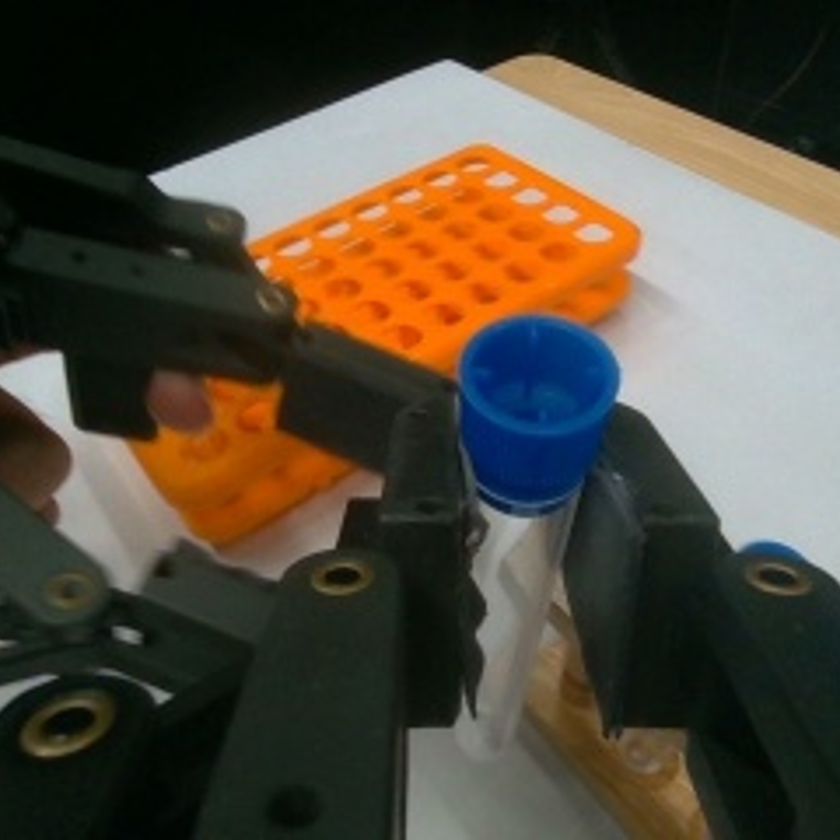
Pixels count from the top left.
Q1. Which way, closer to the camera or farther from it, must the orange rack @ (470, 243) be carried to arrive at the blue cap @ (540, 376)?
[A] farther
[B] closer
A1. B

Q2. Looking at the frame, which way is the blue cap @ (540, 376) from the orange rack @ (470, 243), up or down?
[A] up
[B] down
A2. B

